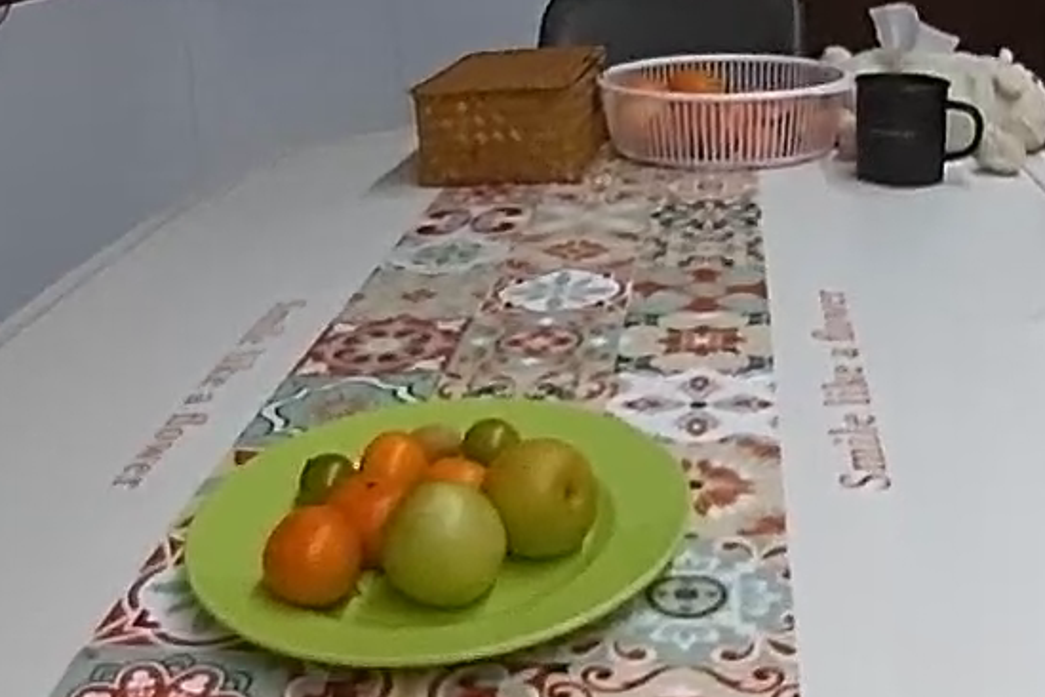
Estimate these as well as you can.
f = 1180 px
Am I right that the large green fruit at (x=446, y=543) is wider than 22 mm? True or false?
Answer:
True
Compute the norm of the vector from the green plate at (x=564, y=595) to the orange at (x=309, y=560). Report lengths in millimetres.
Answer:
About 99 mm
